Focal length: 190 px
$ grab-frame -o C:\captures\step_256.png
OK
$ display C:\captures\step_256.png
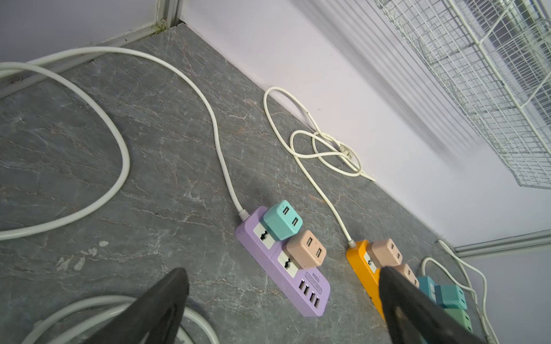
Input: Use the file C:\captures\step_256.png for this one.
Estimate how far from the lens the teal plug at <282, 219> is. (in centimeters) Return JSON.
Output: {"value_cm": 24.6}
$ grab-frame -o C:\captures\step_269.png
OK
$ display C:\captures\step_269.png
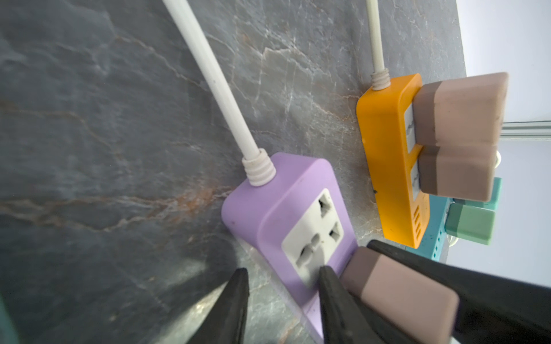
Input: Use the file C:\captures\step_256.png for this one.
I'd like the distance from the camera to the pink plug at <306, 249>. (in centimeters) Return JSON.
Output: {"value_cm": 24.5}
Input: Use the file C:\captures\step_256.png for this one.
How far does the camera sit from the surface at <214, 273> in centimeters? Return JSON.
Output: {"value_cm": 24.3}
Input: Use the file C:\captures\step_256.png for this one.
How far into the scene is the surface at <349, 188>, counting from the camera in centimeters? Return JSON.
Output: {"value_cm": 50.4}
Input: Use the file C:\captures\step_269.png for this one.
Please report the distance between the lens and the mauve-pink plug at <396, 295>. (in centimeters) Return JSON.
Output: {"value_cm": 8.8}
